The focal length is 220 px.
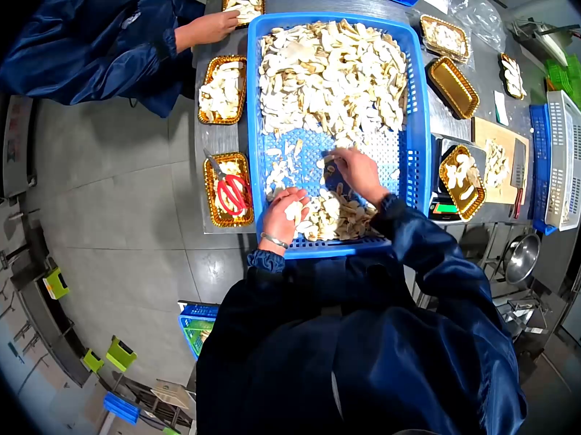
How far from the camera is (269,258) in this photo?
0.40 meters

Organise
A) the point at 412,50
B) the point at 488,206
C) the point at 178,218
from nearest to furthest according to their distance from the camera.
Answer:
the point at 412,50 < the point at 488,206 < the point at 178,218

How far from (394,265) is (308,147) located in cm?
34.6

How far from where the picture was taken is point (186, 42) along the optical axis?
1.126 feet

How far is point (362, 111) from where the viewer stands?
0.48 m

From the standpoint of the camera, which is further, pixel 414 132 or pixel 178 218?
pixel 178 218

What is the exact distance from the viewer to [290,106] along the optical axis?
1.522 ft

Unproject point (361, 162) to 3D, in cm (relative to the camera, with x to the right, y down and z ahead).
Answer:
(14.1, -11.2, 42.6)

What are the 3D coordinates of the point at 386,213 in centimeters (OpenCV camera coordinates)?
(17.7, -0.7, 38.5)

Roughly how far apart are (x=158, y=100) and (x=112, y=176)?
3.998ft

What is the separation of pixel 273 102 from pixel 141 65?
1.014 ft

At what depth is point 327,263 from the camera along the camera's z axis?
0.46 metres

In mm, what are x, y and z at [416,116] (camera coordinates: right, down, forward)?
(310, -253, 450)

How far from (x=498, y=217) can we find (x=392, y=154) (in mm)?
559

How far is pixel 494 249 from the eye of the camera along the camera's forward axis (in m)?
1.29

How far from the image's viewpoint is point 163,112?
1.820 feet

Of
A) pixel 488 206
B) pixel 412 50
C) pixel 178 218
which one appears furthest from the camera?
pixel 178 218

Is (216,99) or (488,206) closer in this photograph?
(216,99)

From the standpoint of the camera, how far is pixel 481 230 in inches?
50.79

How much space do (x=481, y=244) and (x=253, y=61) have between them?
1.94m

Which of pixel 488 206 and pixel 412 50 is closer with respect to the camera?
pixel 412 50

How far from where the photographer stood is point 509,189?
0.51m

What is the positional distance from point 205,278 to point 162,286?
0.44 meters
